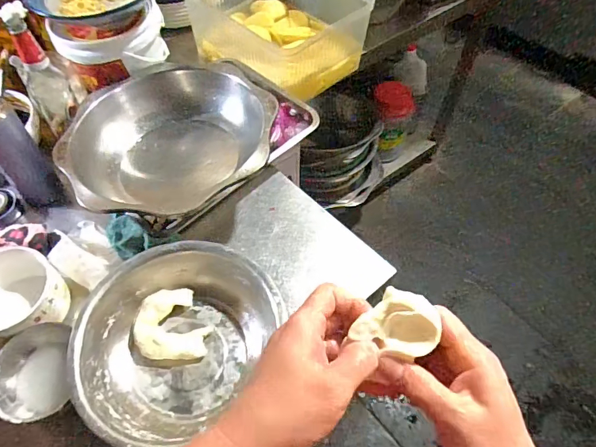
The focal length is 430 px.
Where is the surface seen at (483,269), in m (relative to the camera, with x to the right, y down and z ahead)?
(0.731, 0.183, 1.763)

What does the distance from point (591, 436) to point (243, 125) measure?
4.797 feet

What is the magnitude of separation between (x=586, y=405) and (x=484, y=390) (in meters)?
1.46

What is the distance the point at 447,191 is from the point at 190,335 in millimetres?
1479

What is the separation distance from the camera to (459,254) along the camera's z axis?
5.956ft

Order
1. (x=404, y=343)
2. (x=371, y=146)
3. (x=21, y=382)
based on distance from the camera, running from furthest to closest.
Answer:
(x=371, y=146) → (x=21, y=382) → (x=404, y=343)

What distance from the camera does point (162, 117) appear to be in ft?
2.63

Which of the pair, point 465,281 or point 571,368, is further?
point 465,281

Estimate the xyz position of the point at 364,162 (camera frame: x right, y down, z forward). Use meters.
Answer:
(0.220, -0.206, 1.471)

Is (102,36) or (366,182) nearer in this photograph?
(102,36)

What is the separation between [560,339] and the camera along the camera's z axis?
60.30 inches

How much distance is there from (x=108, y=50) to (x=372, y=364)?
74.9cm

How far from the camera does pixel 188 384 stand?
58.8 centimetres

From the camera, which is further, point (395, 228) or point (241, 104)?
point (395, 228)

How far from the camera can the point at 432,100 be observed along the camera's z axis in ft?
5.81

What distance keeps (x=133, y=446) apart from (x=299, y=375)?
1.052ft

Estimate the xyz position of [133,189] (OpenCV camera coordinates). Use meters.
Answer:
(-0.295, -0.060, 0.753)

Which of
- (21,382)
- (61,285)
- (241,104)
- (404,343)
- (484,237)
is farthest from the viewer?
(484,237)

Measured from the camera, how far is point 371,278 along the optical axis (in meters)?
0.68

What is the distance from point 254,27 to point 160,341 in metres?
0.74

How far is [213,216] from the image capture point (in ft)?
2.46

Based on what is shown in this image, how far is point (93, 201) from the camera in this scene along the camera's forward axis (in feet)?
2.03

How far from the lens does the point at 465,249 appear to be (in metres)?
1.80
